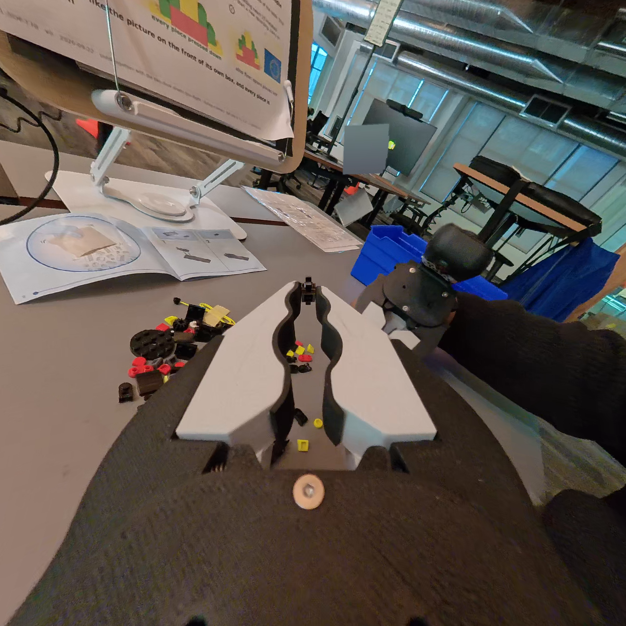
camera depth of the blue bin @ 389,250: 0.471m
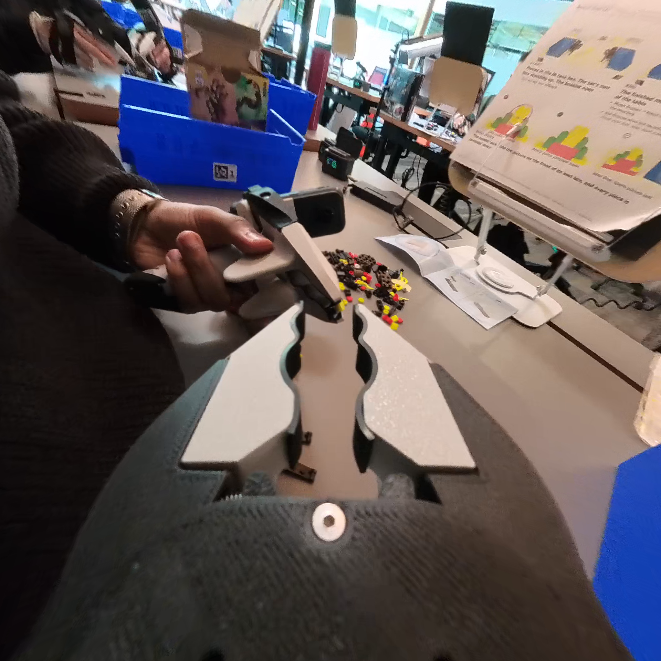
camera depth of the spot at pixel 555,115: 0.385m
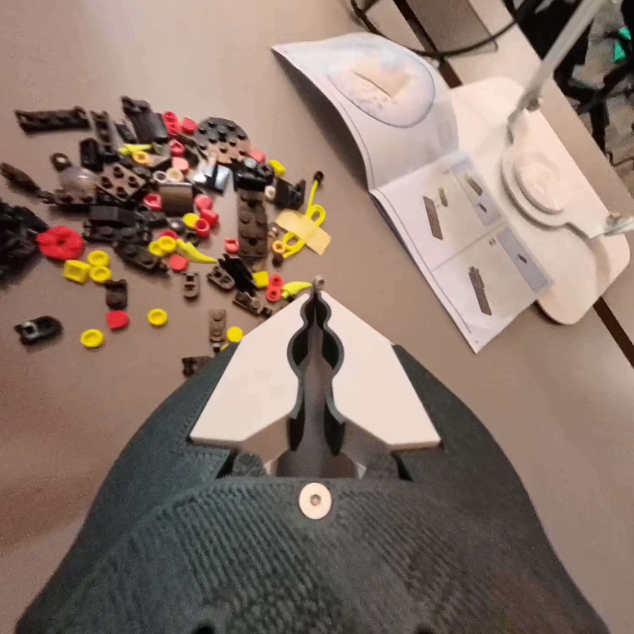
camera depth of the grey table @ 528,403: 0.190m
